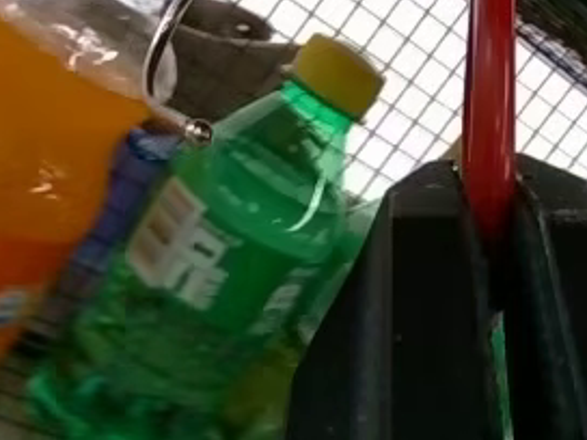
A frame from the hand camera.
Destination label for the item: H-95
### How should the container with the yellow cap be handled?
It should be gripped gently but securely around its body, as it appears to be made of plastic that could deform under excessive pressure.

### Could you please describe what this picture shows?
The picture shows a green bottle with a yellow cap lying beside a container of orange contents against a wire mesh, with a curved metal hook above and a dark gripper with a red part on the right.

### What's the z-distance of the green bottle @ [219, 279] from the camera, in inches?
11.5 inches

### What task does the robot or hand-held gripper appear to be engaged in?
It appears to be reaching among drink containers in a wire mesh holder, possibly to pick one up or put one down.

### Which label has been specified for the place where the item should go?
The specified destination label is H-95.

